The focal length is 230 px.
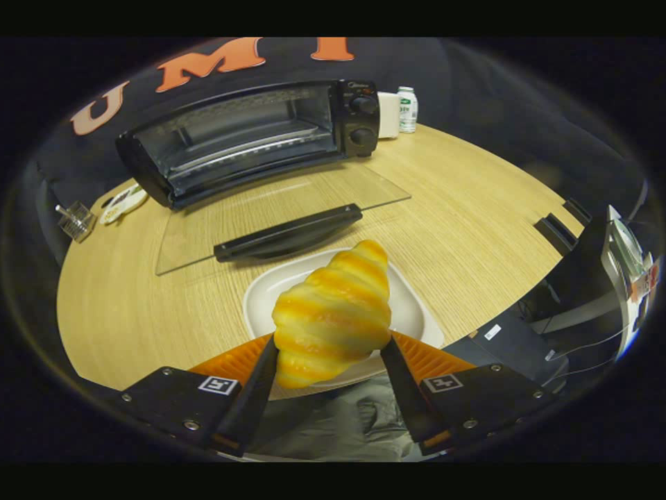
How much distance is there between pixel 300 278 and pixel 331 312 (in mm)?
114

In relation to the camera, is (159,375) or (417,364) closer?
(159,375)

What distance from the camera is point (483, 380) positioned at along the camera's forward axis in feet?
0.20

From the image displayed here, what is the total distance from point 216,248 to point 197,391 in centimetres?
17.3

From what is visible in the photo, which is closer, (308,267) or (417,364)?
(417,364)

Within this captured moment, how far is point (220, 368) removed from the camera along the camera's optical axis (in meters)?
0.09

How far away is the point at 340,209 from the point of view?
0.24m

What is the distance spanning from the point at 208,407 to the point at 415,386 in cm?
8.4

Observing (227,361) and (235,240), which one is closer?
(227,361)

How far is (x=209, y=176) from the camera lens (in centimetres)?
31.2

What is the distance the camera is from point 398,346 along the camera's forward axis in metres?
0.12

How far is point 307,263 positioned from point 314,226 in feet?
0.14

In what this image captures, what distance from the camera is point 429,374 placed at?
83 mm

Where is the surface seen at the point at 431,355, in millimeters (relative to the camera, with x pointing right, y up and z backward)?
(54, -65, -102)

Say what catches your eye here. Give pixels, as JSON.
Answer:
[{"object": "small clear container", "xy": [76, 221]}, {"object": "wooden table", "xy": [479, 209]}, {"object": "white bottle", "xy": [406, 110]}]

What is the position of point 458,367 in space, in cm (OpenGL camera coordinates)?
(6.3, -6.6, -8.5)

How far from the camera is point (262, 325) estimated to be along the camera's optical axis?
19.0 centimetres

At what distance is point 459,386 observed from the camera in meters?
0.06
